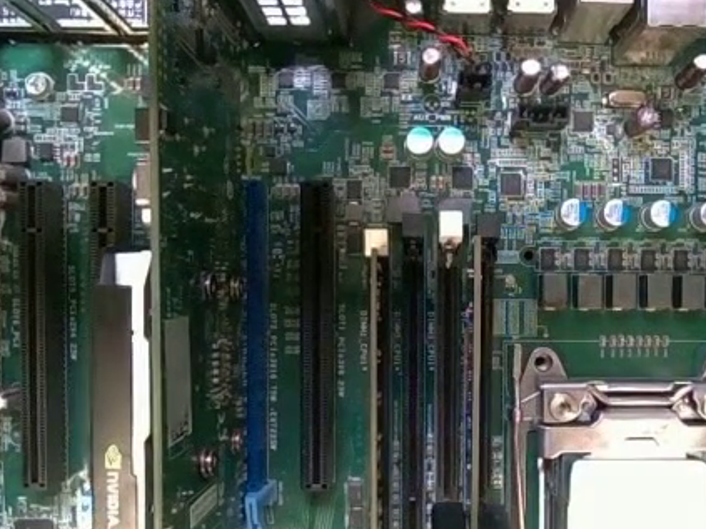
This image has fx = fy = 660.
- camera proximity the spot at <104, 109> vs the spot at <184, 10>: the spot at <184, 10>
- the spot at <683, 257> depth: 191 millimeters
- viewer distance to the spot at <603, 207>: 187 millimeters
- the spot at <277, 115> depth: 206 millimeters
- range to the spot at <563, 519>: 184 millimeters
